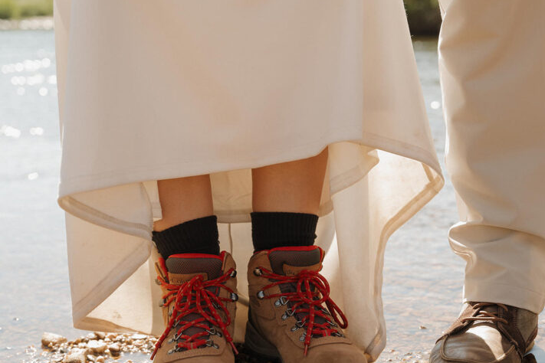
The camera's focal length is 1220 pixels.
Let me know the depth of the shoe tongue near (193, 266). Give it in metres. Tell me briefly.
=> Looks like 1.46m.
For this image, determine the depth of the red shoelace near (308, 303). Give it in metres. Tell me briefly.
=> It's roughly 1.49m from the lens.
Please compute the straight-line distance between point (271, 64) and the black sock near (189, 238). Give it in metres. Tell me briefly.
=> It comes to 0.23m.
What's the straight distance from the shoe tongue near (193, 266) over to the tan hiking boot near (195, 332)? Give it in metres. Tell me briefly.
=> About 0.08m apart.
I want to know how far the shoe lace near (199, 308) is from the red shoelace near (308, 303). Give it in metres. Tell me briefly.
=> Roughly 0.13m in a straight line.
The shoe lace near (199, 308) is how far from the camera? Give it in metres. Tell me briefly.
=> I'd say 1.45m.
